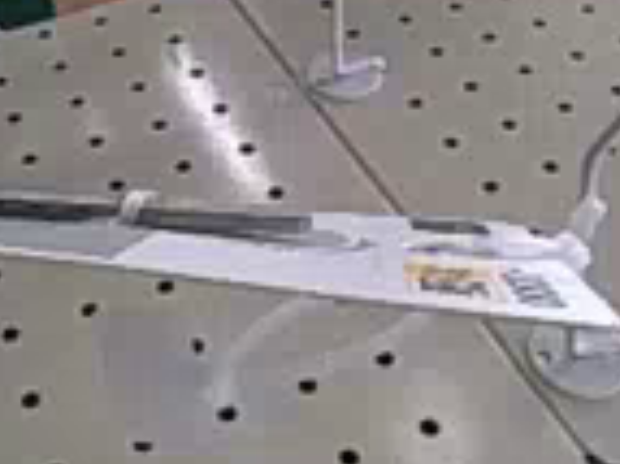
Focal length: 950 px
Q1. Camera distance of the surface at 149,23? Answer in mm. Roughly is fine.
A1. 460 mm.

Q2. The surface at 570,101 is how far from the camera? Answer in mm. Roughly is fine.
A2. 433 mm.

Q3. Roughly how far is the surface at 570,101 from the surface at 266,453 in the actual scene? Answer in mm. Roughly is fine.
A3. 223 mm.

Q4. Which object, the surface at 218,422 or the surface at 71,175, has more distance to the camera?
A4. The surface at 71,175.

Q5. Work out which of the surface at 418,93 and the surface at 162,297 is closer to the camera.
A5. The surface at 162,297.

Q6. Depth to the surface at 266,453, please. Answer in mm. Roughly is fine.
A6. 302 mm.

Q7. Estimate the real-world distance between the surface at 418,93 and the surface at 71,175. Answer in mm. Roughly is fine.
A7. 160 mm.

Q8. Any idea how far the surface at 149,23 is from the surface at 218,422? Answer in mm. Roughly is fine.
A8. 230 mm.

